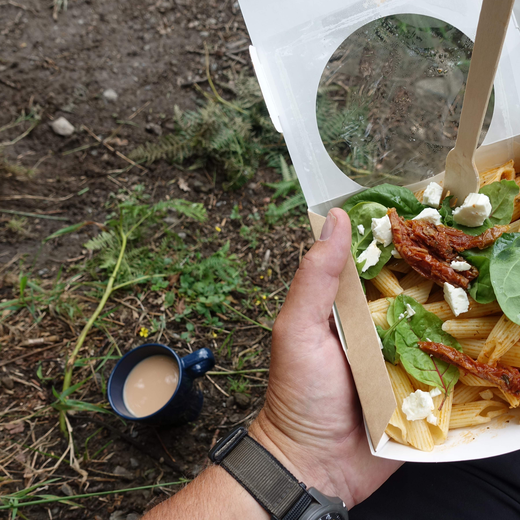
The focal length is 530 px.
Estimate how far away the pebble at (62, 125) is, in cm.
95.0
